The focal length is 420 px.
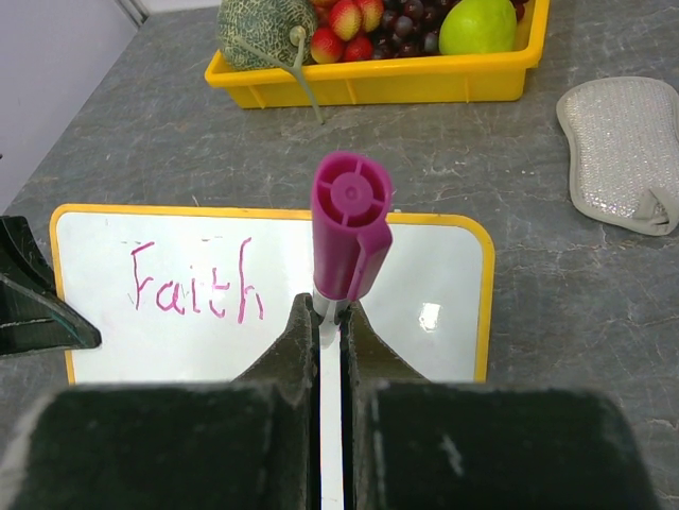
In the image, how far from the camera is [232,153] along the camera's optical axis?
51.3cm

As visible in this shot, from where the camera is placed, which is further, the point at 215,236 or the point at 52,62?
the point at 52,62

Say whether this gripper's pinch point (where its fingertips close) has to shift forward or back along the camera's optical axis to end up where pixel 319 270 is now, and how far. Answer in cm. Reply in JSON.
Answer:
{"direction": "back", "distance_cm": 6.1}

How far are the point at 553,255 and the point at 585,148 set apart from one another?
0.324 feet

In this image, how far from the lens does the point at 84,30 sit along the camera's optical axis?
2.442ft

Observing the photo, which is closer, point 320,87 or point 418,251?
point 418,251

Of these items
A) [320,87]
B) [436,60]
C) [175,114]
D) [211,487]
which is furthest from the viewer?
[175,114]

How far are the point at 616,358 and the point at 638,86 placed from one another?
0.241 meters

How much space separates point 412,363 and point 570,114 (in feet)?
0.935

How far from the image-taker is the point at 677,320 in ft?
0.928

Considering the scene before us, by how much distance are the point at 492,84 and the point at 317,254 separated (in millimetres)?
383

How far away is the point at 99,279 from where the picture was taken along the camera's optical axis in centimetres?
29.1

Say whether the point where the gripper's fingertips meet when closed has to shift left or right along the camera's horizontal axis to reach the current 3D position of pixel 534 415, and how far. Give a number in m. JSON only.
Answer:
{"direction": "right", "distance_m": 0.018}

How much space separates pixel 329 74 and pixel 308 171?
0.102 m

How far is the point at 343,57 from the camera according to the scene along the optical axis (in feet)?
1.557

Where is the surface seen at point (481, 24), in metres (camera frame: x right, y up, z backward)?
(0.136, 0.219, -0.390)

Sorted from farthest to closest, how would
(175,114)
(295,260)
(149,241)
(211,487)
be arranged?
(175,114)
(149,241)
(295,260)
(211,487)

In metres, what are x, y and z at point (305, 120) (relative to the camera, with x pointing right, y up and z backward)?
(-0.039, 0.162, -0.497)

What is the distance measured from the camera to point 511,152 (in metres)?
0.386

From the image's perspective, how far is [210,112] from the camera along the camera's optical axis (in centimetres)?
56.9

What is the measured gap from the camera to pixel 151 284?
27.8 centimetres

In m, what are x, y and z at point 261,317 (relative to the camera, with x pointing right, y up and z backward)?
(-0.047, -0.038, -0.254)

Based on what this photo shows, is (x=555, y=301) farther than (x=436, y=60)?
No

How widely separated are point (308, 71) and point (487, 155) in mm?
203

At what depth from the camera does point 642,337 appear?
285mm

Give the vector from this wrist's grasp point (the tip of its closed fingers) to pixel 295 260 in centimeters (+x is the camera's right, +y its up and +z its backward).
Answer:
(-2.2, 1.5, -9.2)

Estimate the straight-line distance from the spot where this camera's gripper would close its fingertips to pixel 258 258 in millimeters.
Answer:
110
